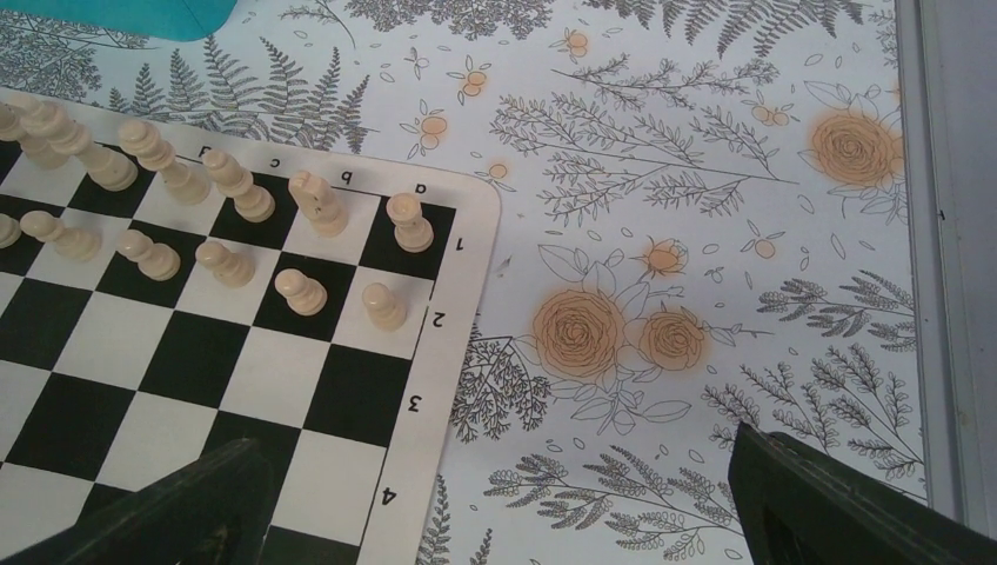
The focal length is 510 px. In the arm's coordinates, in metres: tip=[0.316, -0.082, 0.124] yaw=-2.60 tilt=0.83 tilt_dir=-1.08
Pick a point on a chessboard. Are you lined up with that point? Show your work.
Chessboard: pixel (156, 370)
Spot straight below the gripper: (502, 479)
Gap right in the picture ~ -0.149 m
Gap up in the picture ~ 0.044 m
Picture right, in the arm's axes = (cos(yaw), sin(yaw)) = (cos(-2.60), sin(-2.60)) = (-0.857, -0.516)
Picture up, in the arm's axes = (-sin(yaw), cos(yaw)) = (0.516, -0.857)
Move = gap right * picture right + gap up * picture up = -0.149 * (-0.857, -0.516) + 0.044 * (0.516, -0.857) = (0.150, 0.039) m
Goal = tip + move = (0.316, -0.082) + (0.150, 0.039) = (0.466, -0.043) m
Length of the move = sqrt(0.150**2 + 0.039**2) = 0.155 m
Lined up (within 0.02 m)? 0.155 >= 0.02, so no
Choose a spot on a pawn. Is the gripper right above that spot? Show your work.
Pawn: pixel (156, 259)
Spot straight below the gripper: (502, 479)
Gap right in the picture ~ -0.153 m
Gap up in the picture ~ 0.091 m
Picture right, in the arm's axes = (cos(yaw), sin(yaw)) = (cos(-2.60), sin(-2.60)) = (-0.857, -0.516)
Picture up, in the arm's axes = (-sin(yaw), cos(yaw)) = (0.516, -0.857)
Move = gap right * picture right + gap up * picture up = -0.153 * (-0.857, -0.516) + 0.091 * (0.516, -0.857) = (0.178, 0.001) m
Goal = tip + move = (0.316, -0.082) + (0.178, 0.001) = (0.494, -0.081) m
Length of the move = sqrt(0.178**2 + 0.001**2) = 0.178 m
Lined up (within 0.02 m)? 0.178 >= 0.02, so no
